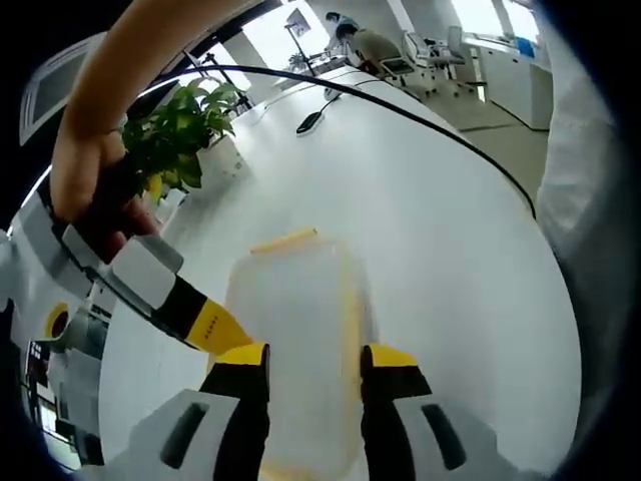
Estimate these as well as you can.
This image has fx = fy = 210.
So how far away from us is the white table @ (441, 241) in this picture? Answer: 19.0 cm
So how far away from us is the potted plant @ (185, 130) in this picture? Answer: 33.8 cm
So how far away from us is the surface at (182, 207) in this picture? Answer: 62.0 cm
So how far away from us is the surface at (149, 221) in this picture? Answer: 12.3 cm
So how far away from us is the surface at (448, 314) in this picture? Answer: 15.1 cm
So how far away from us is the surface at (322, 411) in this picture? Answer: 14.4 cm
